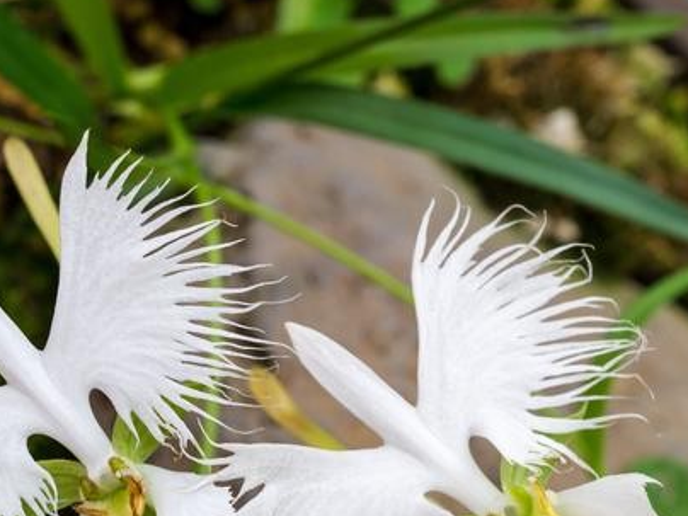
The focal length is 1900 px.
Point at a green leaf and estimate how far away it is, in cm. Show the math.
Location: (397, 50)
Edges: (162, 80), (673, 19)
Size in the image = √((673 - 162)² + (80 - 19)²) = 515 px
True size ≈ 5.7 cm
Depth = focal length × true size / size in the image = 1900 × 5.7 / 515 = 21.0 cm
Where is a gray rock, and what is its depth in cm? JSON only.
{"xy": [327, 300], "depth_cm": 21.3}
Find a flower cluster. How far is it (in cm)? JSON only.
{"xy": [290, 499], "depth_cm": 12.9}
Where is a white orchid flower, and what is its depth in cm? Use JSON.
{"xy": [48, 389], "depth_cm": 13.3}
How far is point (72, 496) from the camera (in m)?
0.136
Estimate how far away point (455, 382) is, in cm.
13.3
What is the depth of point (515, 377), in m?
0.135
